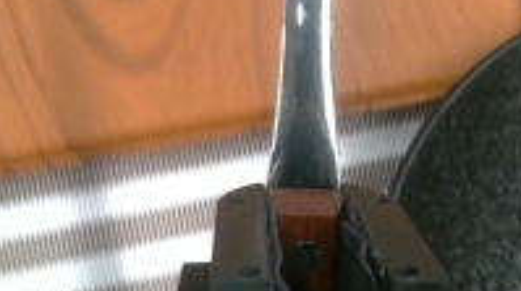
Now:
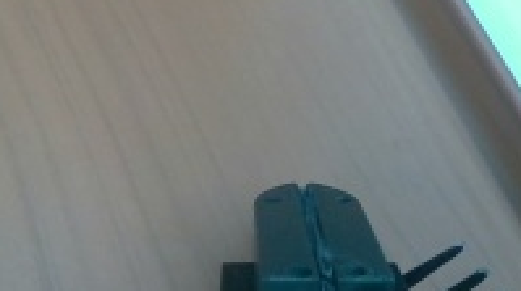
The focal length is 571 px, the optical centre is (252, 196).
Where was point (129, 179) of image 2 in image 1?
out of view
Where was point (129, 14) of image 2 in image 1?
out of view
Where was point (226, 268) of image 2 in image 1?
on the gripper
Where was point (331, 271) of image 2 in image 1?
on the gripper
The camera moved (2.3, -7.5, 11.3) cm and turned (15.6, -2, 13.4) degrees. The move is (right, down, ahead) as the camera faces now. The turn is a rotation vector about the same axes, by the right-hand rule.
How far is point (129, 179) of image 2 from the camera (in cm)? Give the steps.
Same point in image 1: out of view, so can't triangulate
Depth by eye ~ 11.9 cm
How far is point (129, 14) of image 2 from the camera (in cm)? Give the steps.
Same point in image 1: out of view, so can't triangulate
Depth by eye ~ 13.1 cm
